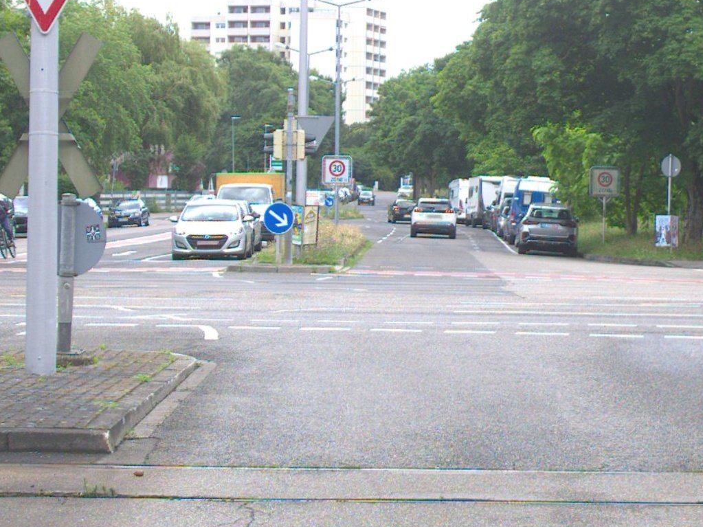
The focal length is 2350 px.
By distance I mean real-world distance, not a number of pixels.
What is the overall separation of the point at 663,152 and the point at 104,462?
56196 millimetres

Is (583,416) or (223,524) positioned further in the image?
(583,416)

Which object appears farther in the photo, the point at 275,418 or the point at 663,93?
the point at 663,93

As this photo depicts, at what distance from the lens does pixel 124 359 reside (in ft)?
62.1

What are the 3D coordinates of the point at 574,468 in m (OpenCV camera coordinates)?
(1.28, 1.17, 13.53)

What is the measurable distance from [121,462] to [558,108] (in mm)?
55930

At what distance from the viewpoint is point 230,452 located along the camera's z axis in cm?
1379

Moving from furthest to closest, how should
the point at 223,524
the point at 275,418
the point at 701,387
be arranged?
the point at 701,387 → the point at 275,418 → the point at 223,524

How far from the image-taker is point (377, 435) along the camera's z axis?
14.7m

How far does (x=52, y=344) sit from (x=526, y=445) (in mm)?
7423

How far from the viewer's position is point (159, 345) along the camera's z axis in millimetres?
20780

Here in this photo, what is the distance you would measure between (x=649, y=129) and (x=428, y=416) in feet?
172

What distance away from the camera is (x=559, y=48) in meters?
67.3

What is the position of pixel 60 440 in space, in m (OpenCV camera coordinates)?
(-1.69, 1.02, 13.71)

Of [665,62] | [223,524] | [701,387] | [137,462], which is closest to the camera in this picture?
[223,524]

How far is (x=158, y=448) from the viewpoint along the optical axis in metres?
14.0

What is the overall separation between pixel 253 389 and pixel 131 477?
4.58 m

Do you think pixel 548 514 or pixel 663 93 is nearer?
pixel 548 514

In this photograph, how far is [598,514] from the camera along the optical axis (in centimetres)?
1152

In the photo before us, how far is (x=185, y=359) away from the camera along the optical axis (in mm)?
18878

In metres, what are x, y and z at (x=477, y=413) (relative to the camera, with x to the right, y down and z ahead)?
(0.85, 1.00, 15.78)

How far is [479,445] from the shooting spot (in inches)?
561

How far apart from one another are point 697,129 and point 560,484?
2230 inches
